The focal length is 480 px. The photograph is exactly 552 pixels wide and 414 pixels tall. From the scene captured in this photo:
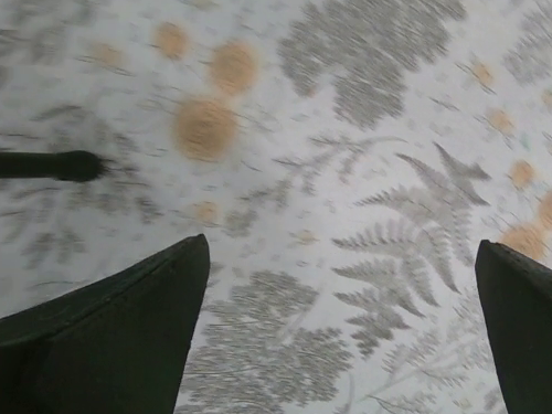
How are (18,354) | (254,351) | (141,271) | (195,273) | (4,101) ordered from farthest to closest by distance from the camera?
(254,351)
(4,101)
(195,273)
(141,271)
(18,354)

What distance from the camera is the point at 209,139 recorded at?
0.303 m

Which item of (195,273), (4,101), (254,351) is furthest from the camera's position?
(254,351)

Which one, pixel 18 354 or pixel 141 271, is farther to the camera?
pixel 141 271

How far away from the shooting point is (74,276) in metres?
0.312

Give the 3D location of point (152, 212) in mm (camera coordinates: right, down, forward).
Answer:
(-74, 3, 308)

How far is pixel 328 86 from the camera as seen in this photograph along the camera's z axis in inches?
11.91

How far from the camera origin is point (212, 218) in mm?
311

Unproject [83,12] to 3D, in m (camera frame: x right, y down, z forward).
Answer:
(-0.109, -0.112, 0.288)

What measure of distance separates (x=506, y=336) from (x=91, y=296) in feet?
0.321

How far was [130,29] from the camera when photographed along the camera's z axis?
0.955ft

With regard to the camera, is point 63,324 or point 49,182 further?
point 49,182

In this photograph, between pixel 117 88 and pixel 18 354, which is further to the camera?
pixel 117 88

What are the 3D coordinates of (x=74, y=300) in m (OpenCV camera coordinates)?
(-0.039, 0.018, 0.100)

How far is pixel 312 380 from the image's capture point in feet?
1.093

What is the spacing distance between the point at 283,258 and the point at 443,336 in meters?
0.132

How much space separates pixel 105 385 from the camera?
0.094 meters

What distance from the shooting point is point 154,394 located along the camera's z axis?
0.379 ft

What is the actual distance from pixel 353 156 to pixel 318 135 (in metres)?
0.027

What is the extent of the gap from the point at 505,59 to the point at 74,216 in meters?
0.298

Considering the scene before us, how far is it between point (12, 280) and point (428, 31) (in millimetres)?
303

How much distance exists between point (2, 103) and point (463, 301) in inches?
12.59

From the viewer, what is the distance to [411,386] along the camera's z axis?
339mm
